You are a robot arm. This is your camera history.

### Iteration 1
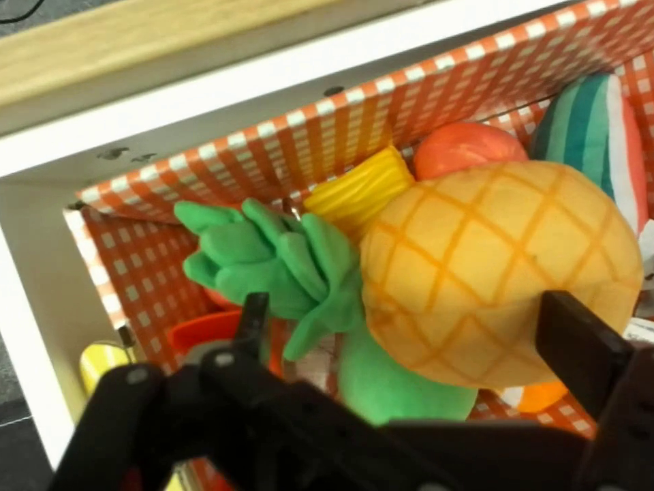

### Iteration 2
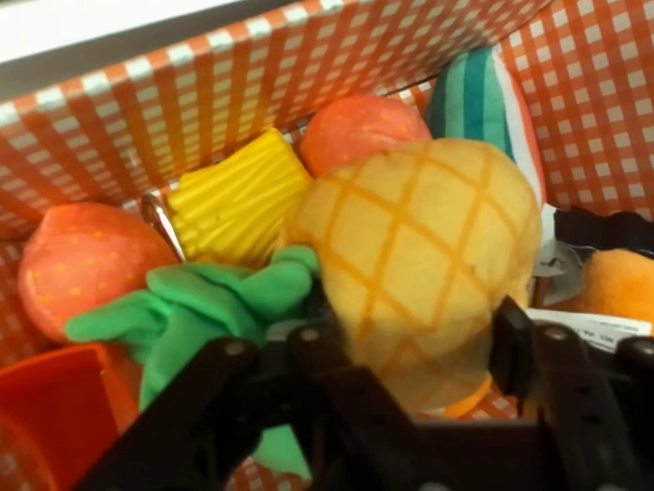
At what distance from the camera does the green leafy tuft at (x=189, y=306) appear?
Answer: 0.146 m
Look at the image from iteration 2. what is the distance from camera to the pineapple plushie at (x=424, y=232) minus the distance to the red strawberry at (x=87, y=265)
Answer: -0.039 m
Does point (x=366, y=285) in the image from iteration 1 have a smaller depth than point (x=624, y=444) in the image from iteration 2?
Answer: no
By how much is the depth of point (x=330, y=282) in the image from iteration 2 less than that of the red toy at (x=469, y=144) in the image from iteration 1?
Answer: 0.085 m
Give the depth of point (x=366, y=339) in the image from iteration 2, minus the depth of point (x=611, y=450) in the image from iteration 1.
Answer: 0.055 m
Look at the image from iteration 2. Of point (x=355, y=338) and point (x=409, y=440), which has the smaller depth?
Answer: point (x=409, y=440)
